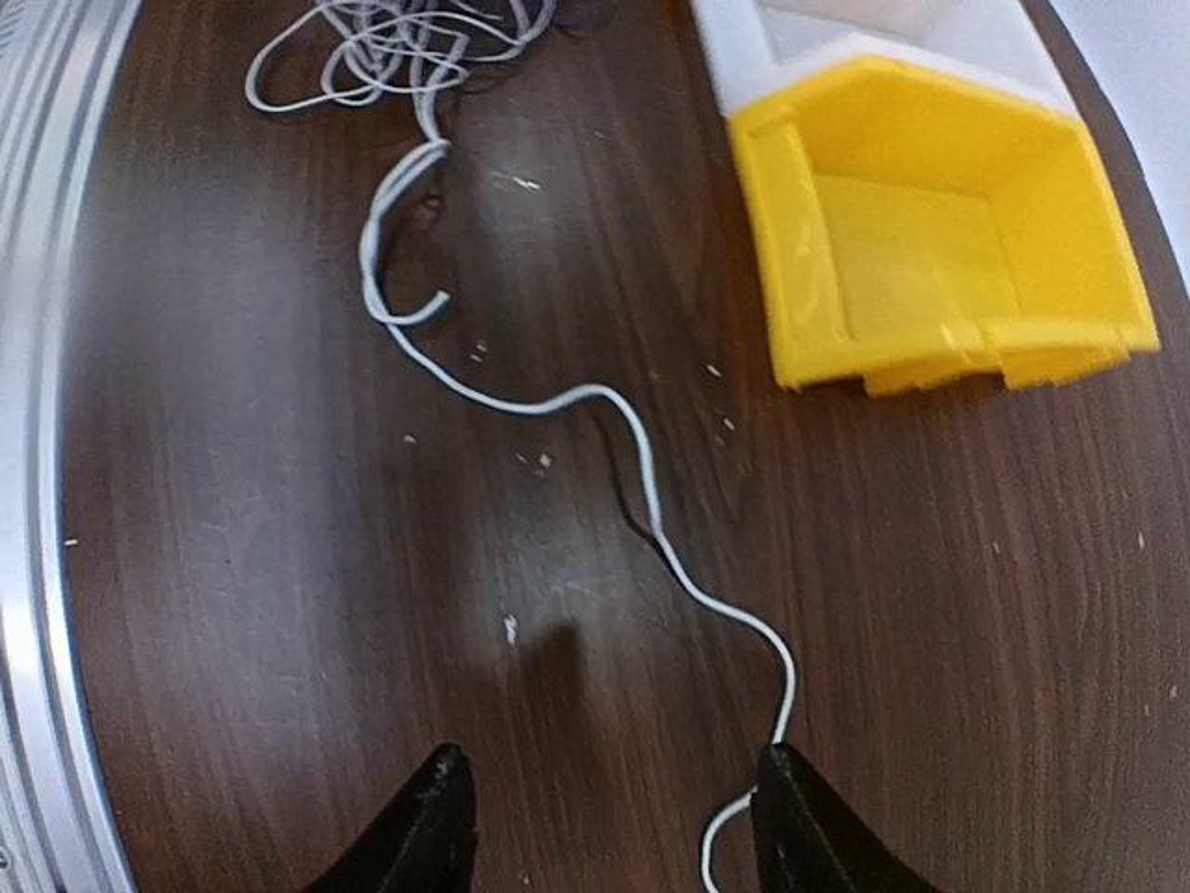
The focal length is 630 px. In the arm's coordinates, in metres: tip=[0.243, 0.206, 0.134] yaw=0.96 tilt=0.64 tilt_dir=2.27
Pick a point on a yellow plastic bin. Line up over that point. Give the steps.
Yellow plastic bin: at (939, 227)
Going straight down, the gripper lands at: (545, 670)
Gap right in the picture ~ 0.196 m
Gap up in the picture ~ 0.197 m
Picture right, in the arm's axes = (cos(yaw), sin(yaw)) = (cos(0.96), sin(0.96)) = (0.574, 0.819)
Picture up, in the arm's axes = (-sin(yaw), cos(yaw)) = (-0.819, 0.574)
Move = gap right * picture right + gap up * picture up = 0.196 * (0.574, 0.819) + 0.197 * (-0.819, 0.574) = (-0.049, 0.274) m
New position = tip + move = (0.243, 0.206) + (-0.049, 0.274) = (0.194, 0.480) m
Length of the move = sqrt((-0.049)**2 + 0.274**2) = 0.278 m
Already lined up (within 0.02 m)? 0.278 >= 0.02, so no
